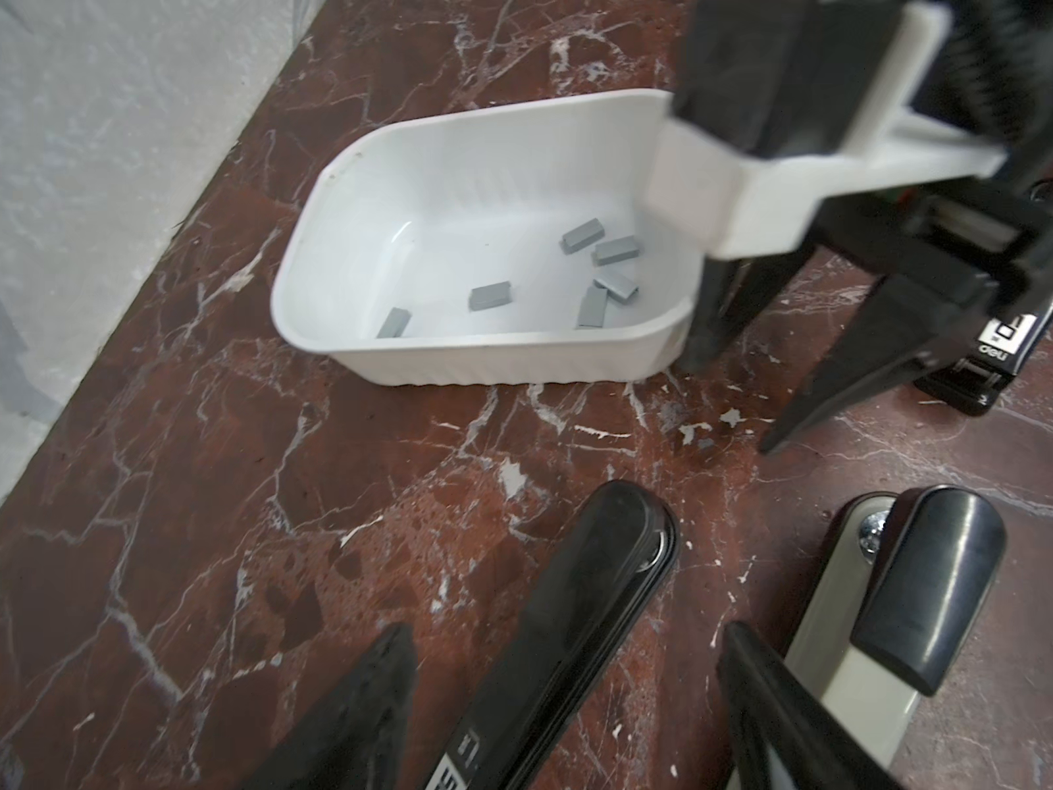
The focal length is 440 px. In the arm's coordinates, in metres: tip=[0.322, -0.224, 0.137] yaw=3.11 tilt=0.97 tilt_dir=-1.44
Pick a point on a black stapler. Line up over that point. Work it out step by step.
Black stapler: pixel (595, 581)
Where the gripper would land: (627, 646)
Gap right in the image ≈ -0.004 m
Gap up in the image ≈ 0.020 m
Image right, in the arm's axes = (cos(yaw), sin(yaw)) = (cos(3.11), sin(3.11)) = (-1.000, 0.032)
Image up, in the arm's axes = (-sin(yaw), cos(yaw)) = (-0.032, -1.000)
Move = gap right · image right + gap up · image up = -0.004 · (-1.000, 0.032) + 0.020 · (-0.032, -1.000) = (0.003, -0.020) m
Target = tip + move = (0.322, -0.224) + (0.003, -0.020) = (0.325, -0.244) m
Length of the move = √(0.003² + (-0.020)²) = 0.02022 m
Lined up already (within 0.02 m)? 0.02022 ≥ 0.02, so no
